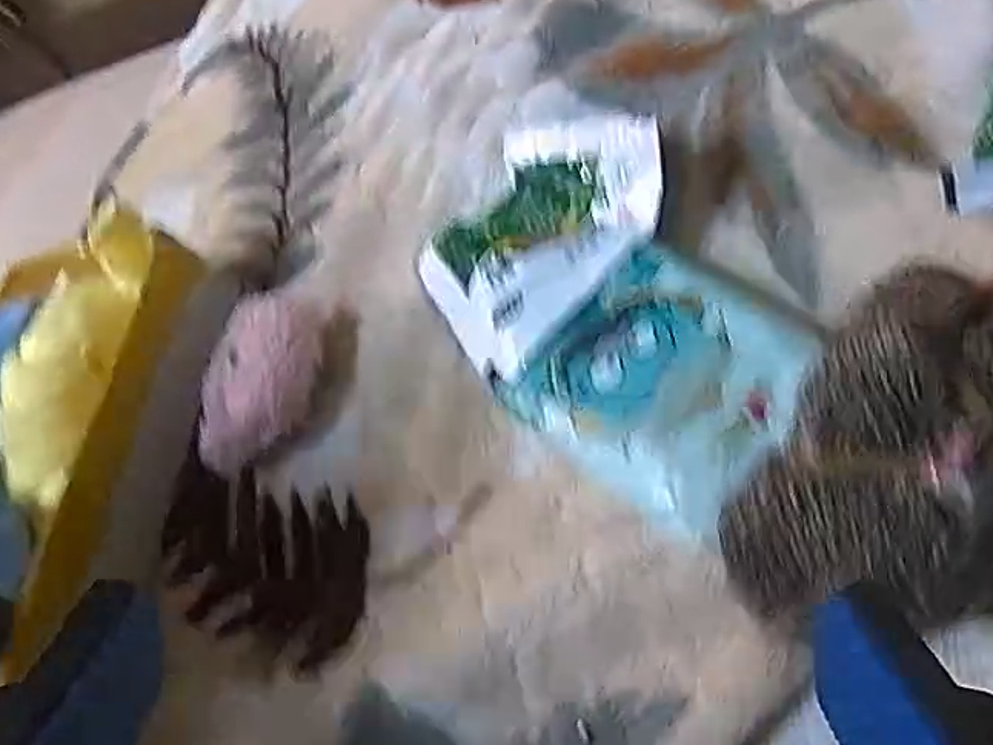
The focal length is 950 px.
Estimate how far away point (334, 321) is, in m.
0.305
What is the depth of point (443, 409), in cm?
26.5
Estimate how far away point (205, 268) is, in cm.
32.9
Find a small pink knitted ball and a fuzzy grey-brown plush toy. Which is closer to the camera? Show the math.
Small pink knitted ball: pixel (274, 384), depth ≈ 27.8 cm
Fuzzy grey-brown plush toy: pixel (889, 461), depth ≈ 15.2 cm
Comparison: 15.2 < 27.8
Answer: fuzzy grey-brown plush toy
